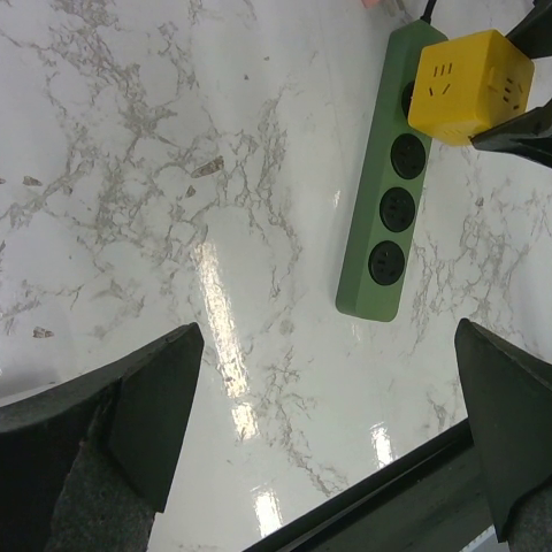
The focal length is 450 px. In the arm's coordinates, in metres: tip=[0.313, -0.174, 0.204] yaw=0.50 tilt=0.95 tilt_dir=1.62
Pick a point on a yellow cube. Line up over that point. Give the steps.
Yellow cube: at (475, 79)
Where the gripper would land: (186, 290)
Gap right in the picture: about 0.159 m
Gap up in the picture: about 0.137 m
Picture right, in the arm's axes = (cos(yaw), sin(yaw)) = (cos(0.50), sin(0.50)) = (0.878, 0.479)
Picture up, in the arm's axes = (-sin(yaw), cos(yaw)) = (-0.479, 0.878)
Move = gap right * picture right + gap up * picture up = 0.159 * (0.878, 0.479) + 0.137 * (-0.479, 0.878) = (0.074, 0.196) m
Goal = tip + move = (0.313, -0.174) + (0.074, 0.196) = (0.387, 0.022) m
Length of the move = sqrt(0.074^2 + 0.196^2) = 0.210 m
Already lined up (within 0.02 m)? 0.210 >= 0.02, so no
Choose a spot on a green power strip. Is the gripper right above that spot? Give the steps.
Green power strip: at (396, 161)
Where the gripper would land: (186, 290)
Gap right in the picture: about 0.161 m
Gap up in the picture: about 0.098 m
Picture right, in the arm's axes = (cos(yaw), sin(yaw)) = (cos(0.50), sin(0.50)) = (0.878, 0.479)
Picture up, in the arm's axes = (-sin(yaw), cos(yaw)) = (-0.479, 0.878)
Move = gap right * picture right + gap up * picture up = 0.161 * (0.878, 0.479) + 0.098 * (-0.479, 0.878) = (0.094, 0.163) m
Goal = tip + move = (0.313, -0.174) + (0.094, 0.163) = (0.407, -0.011) m
Length of the move = sqrt(0.094^2 + 0.163^2) = 0.188 m
Lined up (within 0.02 m)? 0.188 >= 0.02, so no
